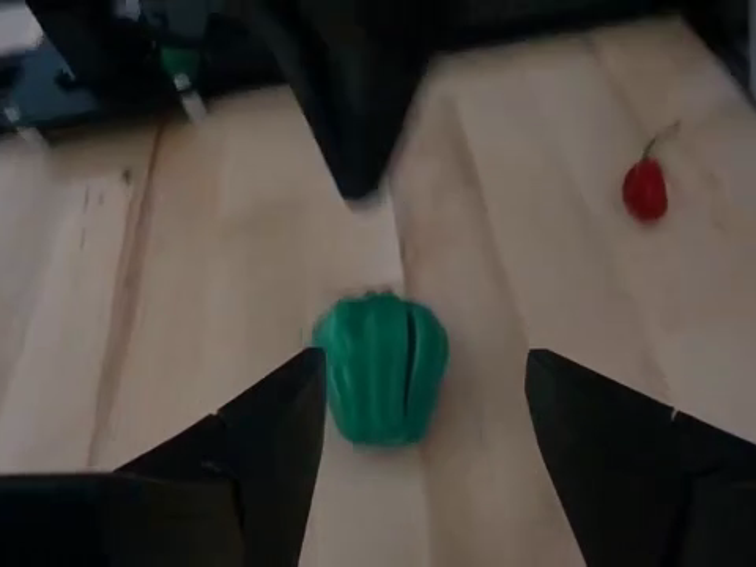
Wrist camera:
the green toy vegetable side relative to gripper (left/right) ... Left
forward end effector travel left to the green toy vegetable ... 61mm
